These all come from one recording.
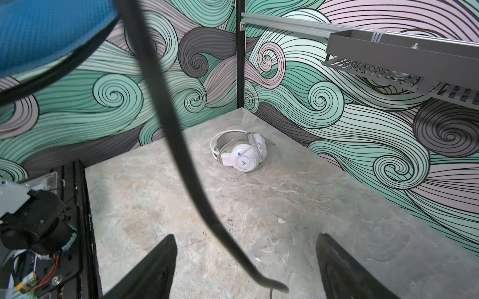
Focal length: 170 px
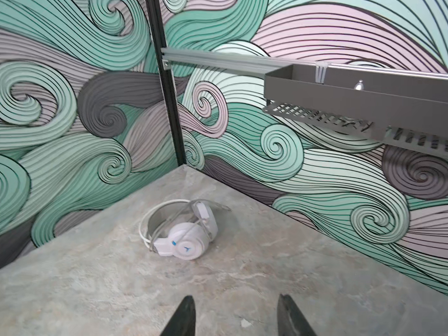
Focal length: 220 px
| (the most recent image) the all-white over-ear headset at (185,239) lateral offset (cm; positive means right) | -11.2 |
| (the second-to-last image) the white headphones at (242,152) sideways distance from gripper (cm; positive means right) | -0.6 |
